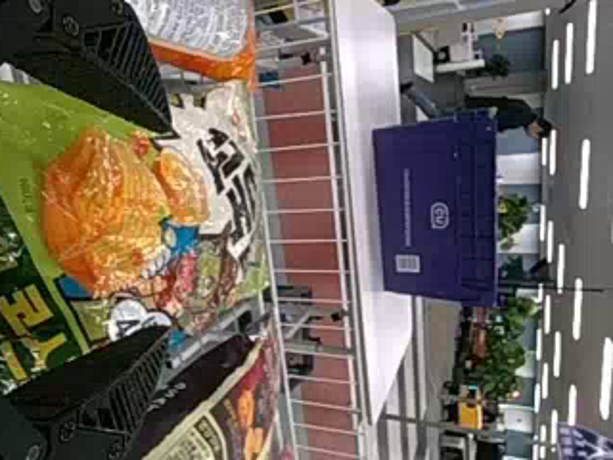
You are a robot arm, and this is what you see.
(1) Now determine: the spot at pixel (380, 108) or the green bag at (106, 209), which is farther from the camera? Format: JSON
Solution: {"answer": "spot at pixel (380, 108)"}
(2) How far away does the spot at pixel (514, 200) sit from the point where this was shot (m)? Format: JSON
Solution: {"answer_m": 8.05}
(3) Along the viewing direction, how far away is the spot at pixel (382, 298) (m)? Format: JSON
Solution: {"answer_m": 1.26}
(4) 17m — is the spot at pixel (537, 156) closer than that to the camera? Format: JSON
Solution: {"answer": true}
